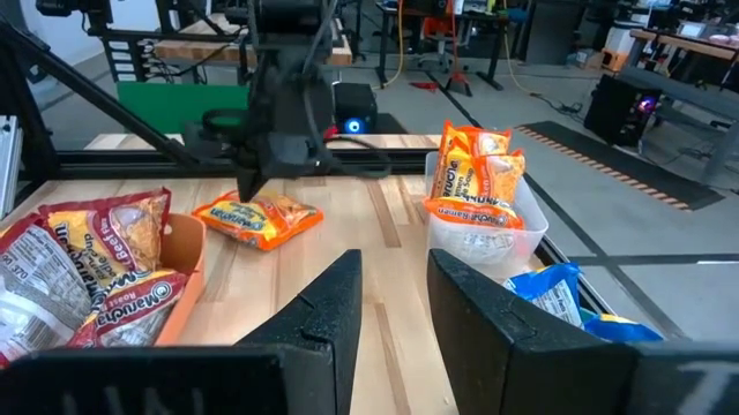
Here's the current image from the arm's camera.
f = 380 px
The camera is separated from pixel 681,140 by 3.22 metres.
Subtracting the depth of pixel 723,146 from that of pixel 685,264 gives -0.70 metres.
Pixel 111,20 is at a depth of 1.56 metres.
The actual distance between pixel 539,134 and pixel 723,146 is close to 1.16 metres.
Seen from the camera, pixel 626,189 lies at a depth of 2.43 metres.
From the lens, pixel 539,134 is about 3.15 metres away.
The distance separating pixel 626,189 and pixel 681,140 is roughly 1.38 metres.
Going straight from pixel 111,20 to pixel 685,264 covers 2.84 metres.
